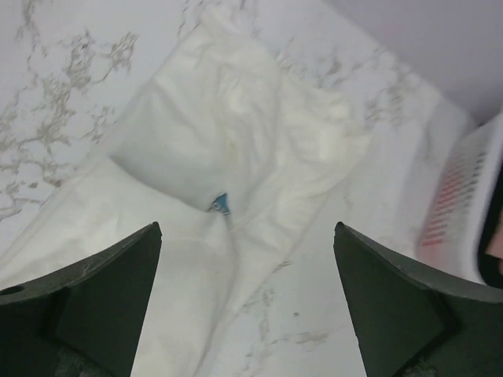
fingertip distance (the white cloth at pixel (222, 122)) - 23.5 cm
fingertip distance (the white basket at pixel (448, 247)) - 28.4 cm
